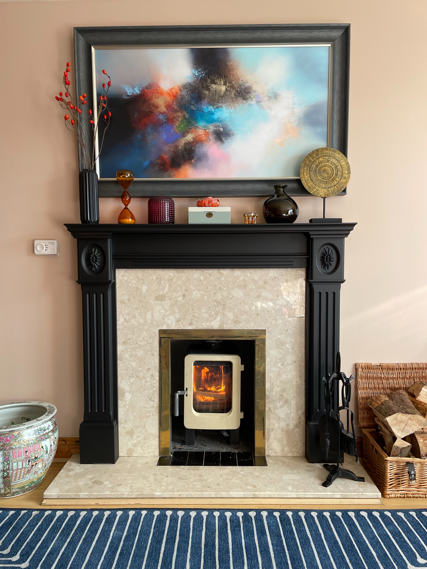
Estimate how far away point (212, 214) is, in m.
2.074
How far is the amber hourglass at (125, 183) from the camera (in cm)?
210.7
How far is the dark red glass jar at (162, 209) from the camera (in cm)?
210.2
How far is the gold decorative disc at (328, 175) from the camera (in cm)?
208.4
